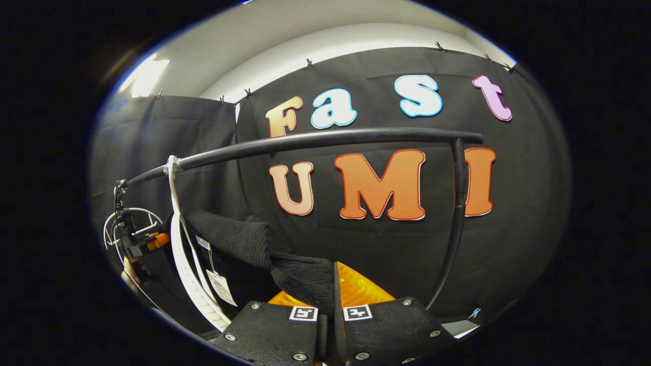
**distance camera the black clothes rail at pixel [330, 139]
Measure in centimetres.**
16.2 cm

**Length of the straight line joining the black clothes rail at pixel [330, 139] and the point at [308, 194]? Measure in centimetres.**
68.1 cm

**What's the distance from my viewpoint to the point at [280, 142]? Measure in centimetres.**
15.9 cm

**Do you think the point at [308, 194] or the point at [274, 140] is closer to the camera?**
the point at [274, 140]

